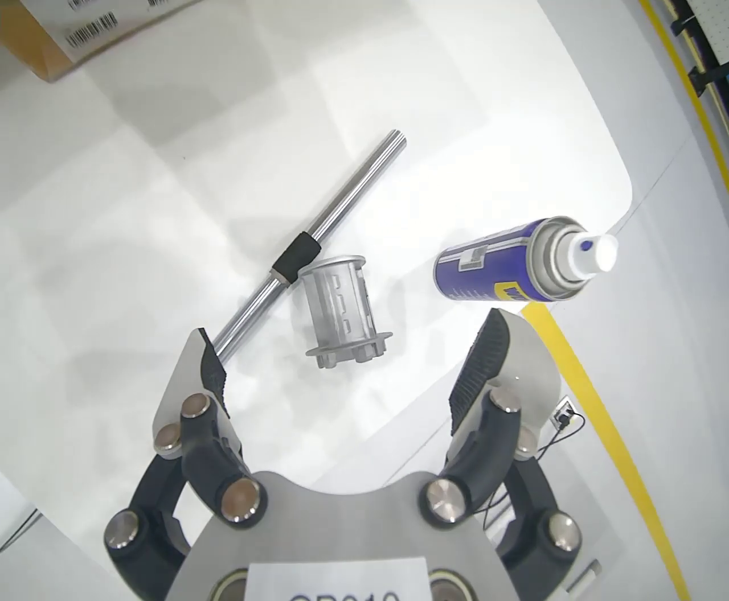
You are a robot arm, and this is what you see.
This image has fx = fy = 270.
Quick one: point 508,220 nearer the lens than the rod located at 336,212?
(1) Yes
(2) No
(2) No
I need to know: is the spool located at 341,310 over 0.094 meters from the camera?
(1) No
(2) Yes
(2) Yes
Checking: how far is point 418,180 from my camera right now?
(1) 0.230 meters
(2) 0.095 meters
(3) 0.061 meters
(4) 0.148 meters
(1) 0.230 meters
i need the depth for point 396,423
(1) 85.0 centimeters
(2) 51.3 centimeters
(1) 85.0 centimeters
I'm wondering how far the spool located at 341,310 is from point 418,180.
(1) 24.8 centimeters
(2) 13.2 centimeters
(2) 13.2 centimeters
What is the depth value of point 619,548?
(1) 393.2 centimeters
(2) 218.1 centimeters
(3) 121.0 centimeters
(3) 121.0 centimeters
